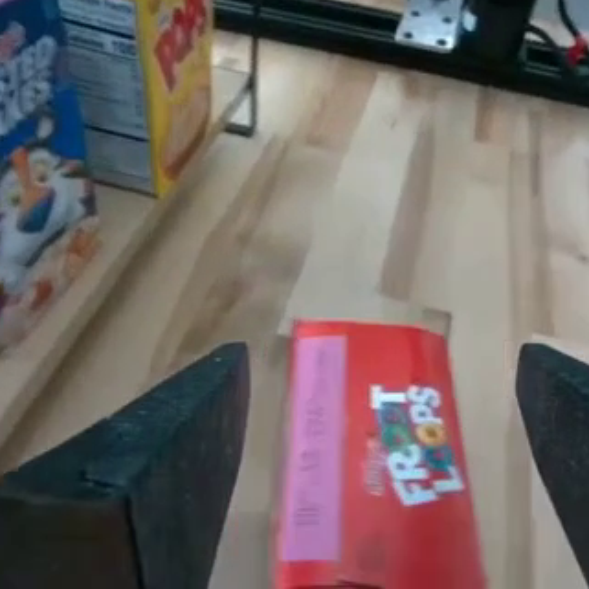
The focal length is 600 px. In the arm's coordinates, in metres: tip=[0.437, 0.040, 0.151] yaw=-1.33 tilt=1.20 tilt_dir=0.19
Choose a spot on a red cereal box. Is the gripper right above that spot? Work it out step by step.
Red cereal box: at (377, 527)
Going straight down, the gripper lands at: (362, 451)
Offset right in the image ≈ 0.003 m
Offset up in the image ≈ -0.015 m
Image right, in the arm's axes = (cos(yaw), sin(yaw)) = (cos(-1.33), sin(-1.33)) = (0.238, -0.971)
Image up, in the arm's axes = (-sin(yaw), cos(yaw)) = (0.971, 0.238)
Move = offset right × image right + offset up × image up = 0.003 × (0.238, -0.971) + (-0.015) × (0.971, 0.238) = (-0.014, -0.006) m
Target = tip + move = (0.437, 0.040) + (-0.014, -0.006) = (0.423, 0.034) m
Distance to move = √((-0.014)² + (-0.006)²) = 0.015 m
Lined up (within 0.02 m)? 0.015 < 0.02, so yes
